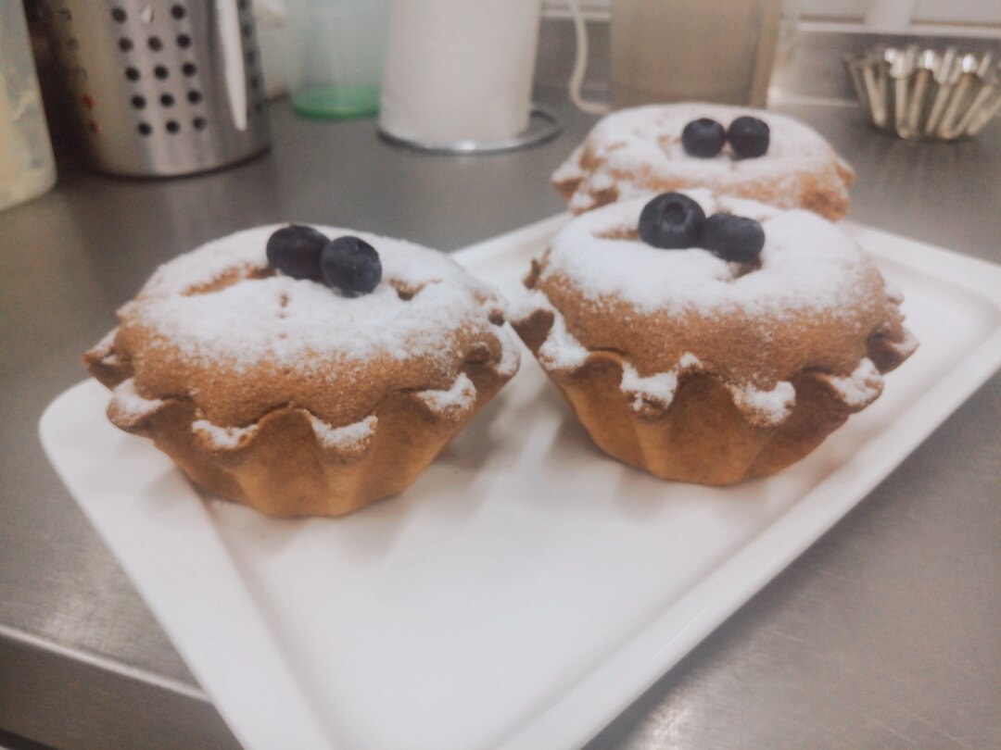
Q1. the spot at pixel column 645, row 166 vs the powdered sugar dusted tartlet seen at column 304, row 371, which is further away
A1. My answer is the spot at pixel column 645, row 166.

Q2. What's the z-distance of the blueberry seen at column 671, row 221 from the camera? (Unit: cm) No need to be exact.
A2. Somewhere near 28 cm.

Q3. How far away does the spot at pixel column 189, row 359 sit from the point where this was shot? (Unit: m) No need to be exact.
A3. 0.25 m, roughly.

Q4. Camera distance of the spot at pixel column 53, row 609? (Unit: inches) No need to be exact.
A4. Looks like 10 in.

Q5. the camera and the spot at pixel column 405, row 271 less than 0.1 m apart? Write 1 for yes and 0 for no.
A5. 0

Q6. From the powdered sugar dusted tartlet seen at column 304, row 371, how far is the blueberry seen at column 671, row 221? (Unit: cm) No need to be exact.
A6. Straight line: 9 cm.

